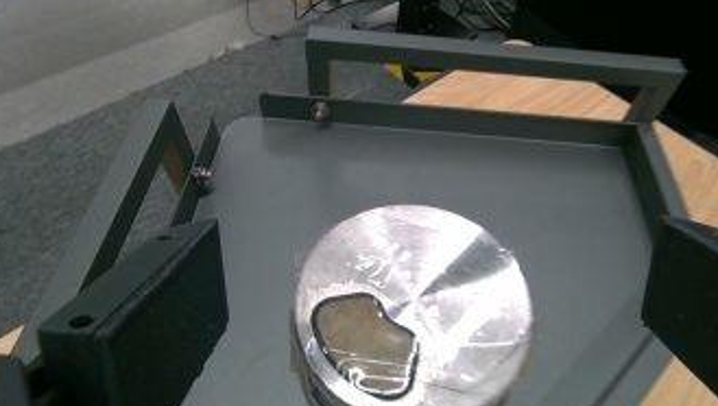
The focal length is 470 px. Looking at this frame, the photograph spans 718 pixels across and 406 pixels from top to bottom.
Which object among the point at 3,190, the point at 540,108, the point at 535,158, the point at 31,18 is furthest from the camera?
the point at 31,18

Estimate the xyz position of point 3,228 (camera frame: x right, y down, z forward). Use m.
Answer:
(-0.948, 0.068, 1.294)

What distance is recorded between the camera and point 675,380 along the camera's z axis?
36.6cm

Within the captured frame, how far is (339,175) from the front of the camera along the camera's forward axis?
384 millimetres

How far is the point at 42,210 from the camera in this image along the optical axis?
132.9cm

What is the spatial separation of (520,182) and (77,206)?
4.310ft

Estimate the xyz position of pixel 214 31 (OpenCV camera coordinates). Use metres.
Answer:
(-0.552, -0.659, 1.848)

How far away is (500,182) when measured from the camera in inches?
14.94

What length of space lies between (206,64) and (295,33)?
1.249ft

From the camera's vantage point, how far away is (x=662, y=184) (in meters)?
0.342

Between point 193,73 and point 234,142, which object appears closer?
point 234,142

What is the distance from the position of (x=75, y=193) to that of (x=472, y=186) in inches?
52.27

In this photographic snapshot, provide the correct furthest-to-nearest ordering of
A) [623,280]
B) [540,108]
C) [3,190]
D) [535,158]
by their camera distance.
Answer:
[3,190] > [540,108] > [535,158] > [623,280]

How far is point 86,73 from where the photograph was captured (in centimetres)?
168.2

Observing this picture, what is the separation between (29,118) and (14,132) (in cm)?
6.3

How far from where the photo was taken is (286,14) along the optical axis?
1932 millimetres

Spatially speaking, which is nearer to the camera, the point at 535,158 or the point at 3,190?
the point at 535,158

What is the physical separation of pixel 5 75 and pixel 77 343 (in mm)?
2000

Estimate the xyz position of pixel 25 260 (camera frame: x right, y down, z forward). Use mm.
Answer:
(-846, 147, 1227)

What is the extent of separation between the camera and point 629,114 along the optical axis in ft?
1.272

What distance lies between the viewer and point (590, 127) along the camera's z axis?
391 millimetres

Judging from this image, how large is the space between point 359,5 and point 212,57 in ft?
2.100

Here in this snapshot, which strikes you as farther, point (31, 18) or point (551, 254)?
point (31, 18)
